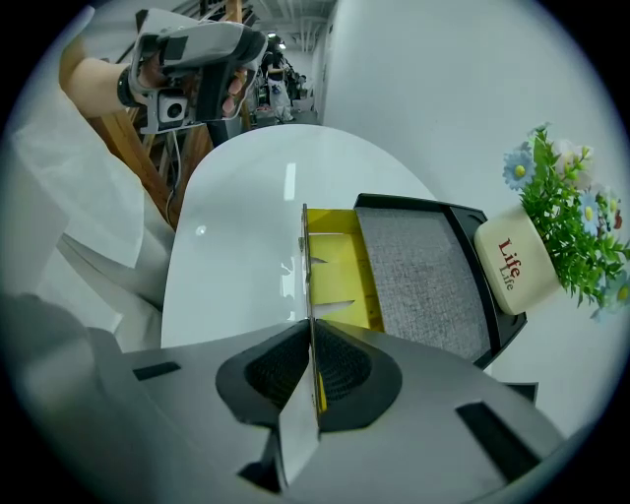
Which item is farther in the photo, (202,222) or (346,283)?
(202,222)

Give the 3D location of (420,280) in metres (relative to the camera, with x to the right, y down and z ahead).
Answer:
(0.109, 0.031, 0.134)

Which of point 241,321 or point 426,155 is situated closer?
point 241,321

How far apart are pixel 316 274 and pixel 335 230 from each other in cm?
6.4

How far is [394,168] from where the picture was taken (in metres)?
0.362

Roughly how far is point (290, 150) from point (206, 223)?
0.279 m

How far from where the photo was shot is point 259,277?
7.34 inches

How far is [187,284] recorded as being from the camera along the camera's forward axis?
167 millimetres

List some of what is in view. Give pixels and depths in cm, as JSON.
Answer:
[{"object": "drawer", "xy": [340, 271], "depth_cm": 18.3}]

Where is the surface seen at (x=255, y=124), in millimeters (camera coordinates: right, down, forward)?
(-887, -1855, 1732)

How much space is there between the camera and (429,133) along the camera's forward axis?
1.003 ft

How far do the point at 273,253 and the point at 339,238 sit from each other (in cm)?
9.4

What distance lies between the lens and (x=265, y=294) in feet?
0.581

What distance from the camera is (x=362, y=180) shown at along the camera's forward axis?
0.309 metres

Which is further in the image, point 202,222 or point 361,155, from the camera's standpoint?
point 361,155

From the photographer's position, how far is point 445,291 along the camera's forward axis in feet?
0.419

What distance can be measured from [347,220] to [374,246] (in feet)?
0.170

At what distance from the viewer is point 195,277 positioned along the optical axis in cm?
17.4
